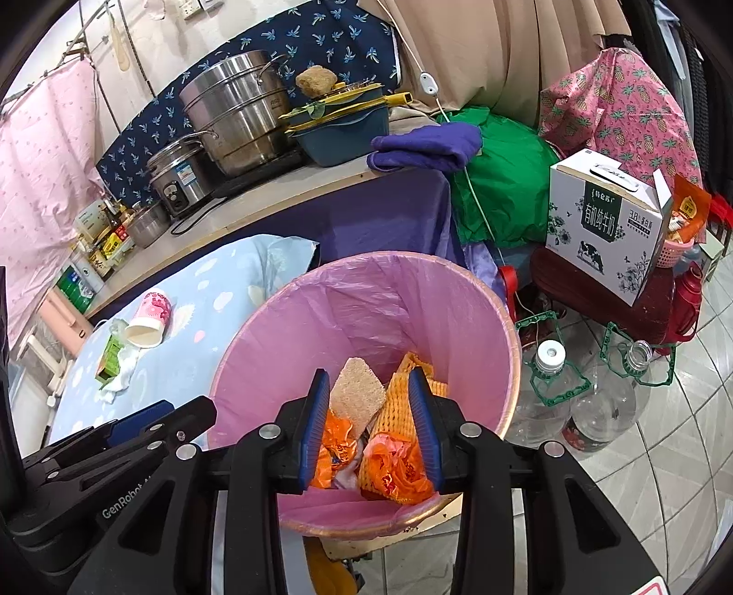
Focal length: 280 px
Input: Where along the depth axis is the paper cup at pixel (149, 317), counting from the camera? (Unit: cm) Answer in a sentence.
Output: The z-distance from the camera to the paper cup at pixel (149, 317) is 32.7 centimeters.
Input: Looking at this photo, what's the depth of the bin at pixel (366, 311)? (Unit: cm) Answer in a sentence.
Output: The range from the camera to the bin at pixel (366, 311) is 31.4 centimeters.
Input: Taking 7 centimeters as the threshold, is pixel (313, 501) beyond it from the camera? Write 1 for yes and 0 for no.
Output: 1
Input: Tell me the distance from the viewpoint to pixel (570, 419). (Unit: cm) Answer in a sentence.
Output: In this image, the depth of pixel (570, 419) is roughly 54.6 centimeters.
